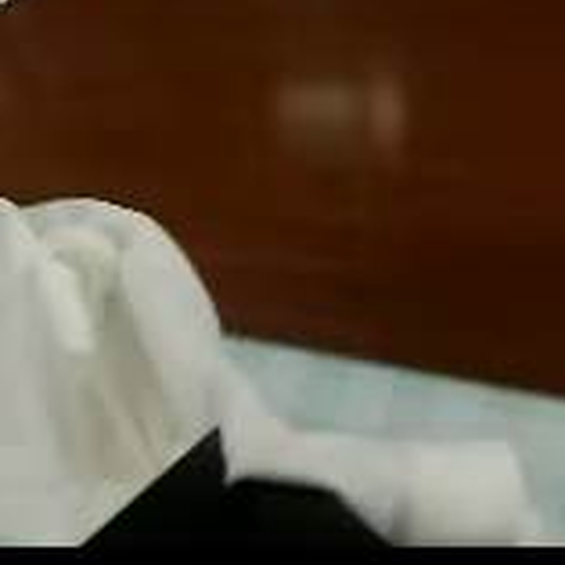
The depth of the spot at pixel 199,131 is 80.1 centimeters.
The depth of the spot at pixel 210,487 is 15.7 centimeters.
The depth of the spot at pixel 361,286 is 69.6 centimeters.
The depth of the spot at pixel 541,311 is 65.7 centimeters.
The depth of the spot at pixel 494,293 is 66.8 centimeters.
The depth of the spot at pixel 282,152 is 76.0 centimeters.
